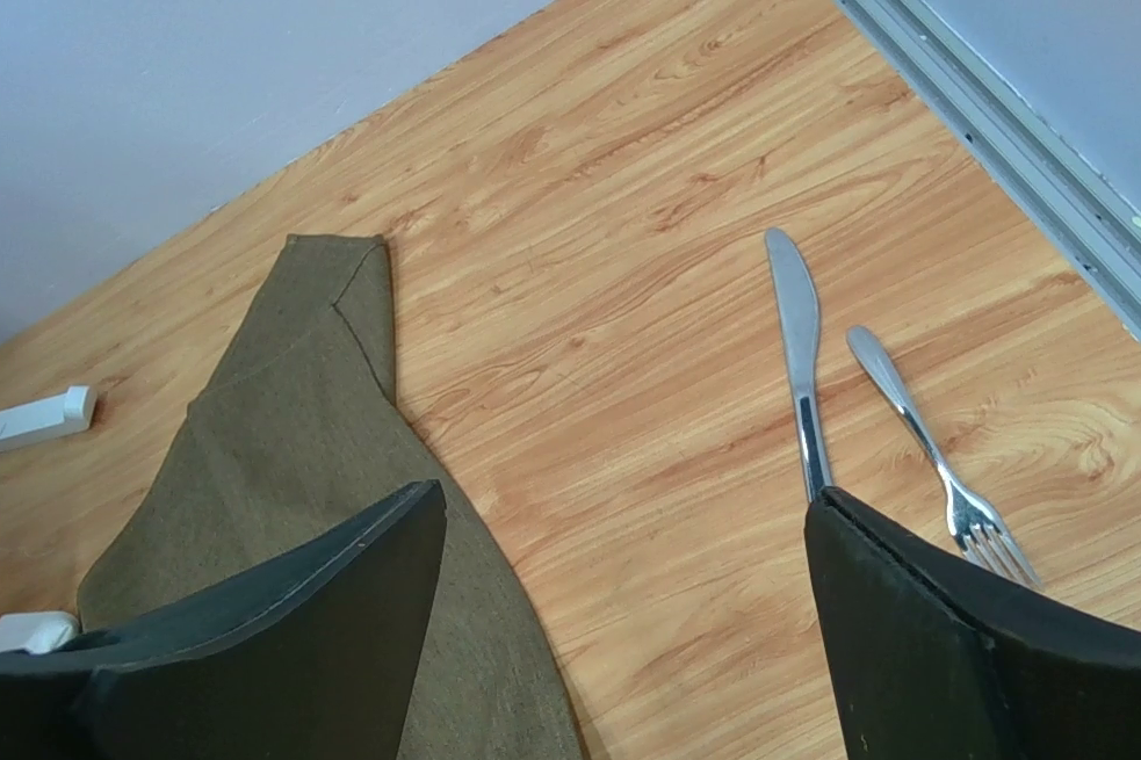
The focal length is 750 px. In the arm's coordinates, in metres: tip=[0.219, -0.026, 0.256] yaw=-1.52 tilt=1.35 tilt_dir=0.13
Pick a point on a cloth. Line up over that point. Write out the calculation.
Cloth: at (294, 448)
Going straight down, the gripper lands at: (798, 664)
Gap right in the picture ≈ -0.333 m
Gap up in the picture ≈ 0.158 m
Picture right, in the arm's axes = (cos(yaw), sin(yaw)) = (cos(-1.52), sin(-1.52)) = (0.051, -0.999)
Picture up, in the arm's axes = (-sin(yaw), cos(yaw)) = (0.999, 0.051)
Move = gap right · picture right + gap up · picture up = -0.333 · (0.051, -0.999) + 0.158 · (0.999, 0.051) = (0.141, 0.341) m
New position = tip + move = (0.219, -0.026) + (0.141, 0.341) = (0.360, 0.315) m
Distance to move = √(0.141² + 0.341²) = 0.369 m
Lined up before the move (within 0.02 m)? 0.369 ≥ 0.02, so no
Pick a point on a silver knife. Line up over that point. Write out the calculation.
Silver knife: at (785, 259)
Going straight down, the gripper lands at: (798, 664)
Gap right in the picture ≈ 0.016 m
Gap up in the picture ≈ 0.231 m
Picture right, in the arm's axes = (cos(yaw), sin(yaw)) = (cos(-1.52), sin(-1.52)) = (0.051, -0.999)
Picture up, in the arm's axes = (-sin(yaw), cos(yaw)) = (0.999, 0.051)
Move = gap right · picture right + gap up · picture up = 0.016 · (0.051, -0.999) + 0.231 · (0.999, 0.051) = (0.232, -0.004) m
New position = tip + move = (0.219, -0.026) + (0.232, -0.004) = (0.451, -0.030) m
Distance to move = √(0.232² + (-0.004)²) = 0.232 m
Lined up before the move (within 0.02 m)? 0.232 ≥ 0.02, so no
